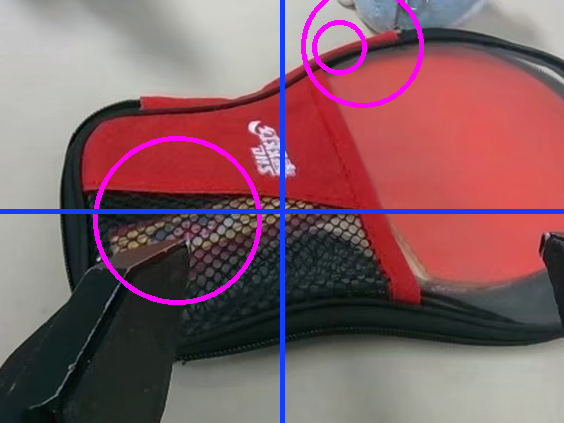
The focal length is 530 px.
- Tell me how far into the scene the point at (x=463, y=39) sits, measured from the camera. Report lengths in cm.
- 26.5 cm
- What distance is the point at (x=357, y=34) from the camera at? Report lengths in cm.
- 29.6 cm
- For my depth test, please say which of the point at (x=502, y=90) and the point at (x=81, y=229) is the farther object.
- The point at (x=502, y=90)
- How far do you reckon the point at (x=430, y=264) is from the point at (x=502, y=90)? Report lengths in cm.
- 11.1 cm
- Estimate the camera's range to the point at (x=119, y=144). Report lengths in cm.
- 19.2 cm
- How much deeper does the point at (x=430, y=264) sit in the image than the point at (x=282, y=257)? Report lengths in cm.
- 2.7 cm
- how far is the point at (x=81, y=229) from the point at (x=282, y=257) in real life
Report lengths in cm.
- 6.5 cm
